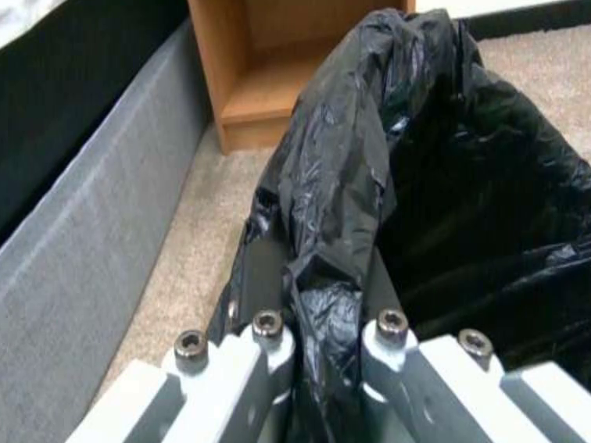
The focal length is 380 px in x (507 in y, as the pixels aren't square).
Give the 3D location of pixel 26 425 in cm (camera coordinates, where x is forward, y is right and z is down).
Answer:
(38.7, -29.3, 16.6)

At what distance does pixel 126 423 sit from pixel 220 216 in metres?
0.632

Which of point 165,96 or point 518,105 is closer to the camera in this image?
point 518,105

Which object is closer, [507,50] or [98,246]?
[98,246]

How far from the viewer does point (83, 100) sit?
53.9 centimetres

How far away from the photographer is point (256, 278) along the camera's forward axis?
0.108 m

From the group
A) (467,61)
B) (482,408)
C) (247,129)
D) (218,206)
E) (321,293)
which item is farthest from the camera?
(247,129)

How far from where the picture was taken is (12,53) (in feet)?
1.393

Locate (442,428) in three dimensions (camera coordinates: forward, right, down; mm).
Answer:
(74, 28, 30)

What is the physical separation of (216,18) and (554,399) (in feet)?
2.670

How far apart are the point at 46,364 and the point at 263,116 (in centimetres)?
52.1

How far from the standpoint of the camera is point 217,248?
63.4 cm

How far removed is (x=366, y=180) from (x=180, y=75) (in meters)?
0.755

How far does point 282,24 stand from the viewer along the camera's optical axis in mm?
1004

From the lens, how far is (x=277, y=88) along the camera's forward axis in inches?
33.21

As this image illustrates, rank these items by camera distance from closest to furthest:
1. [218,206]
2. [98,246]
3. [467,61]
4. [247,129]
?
1. [467,61]
2. [98,246]
3. [218,206]
4. [247,129]

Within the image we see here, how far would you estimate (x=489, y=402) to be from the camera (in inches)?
2.70

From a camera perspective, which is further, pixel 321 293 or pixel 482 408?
pixel 321 293

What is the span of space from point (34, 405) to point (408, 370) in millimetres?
464

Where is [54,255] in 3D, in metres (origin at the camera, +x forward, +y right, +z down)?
(0.434, -0.289, 0.030)

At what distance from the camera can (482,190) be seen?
0.186 meters

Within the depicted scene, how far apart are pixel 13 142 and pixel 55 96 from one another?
0.281 ft

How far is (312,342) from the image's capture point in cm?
9.1
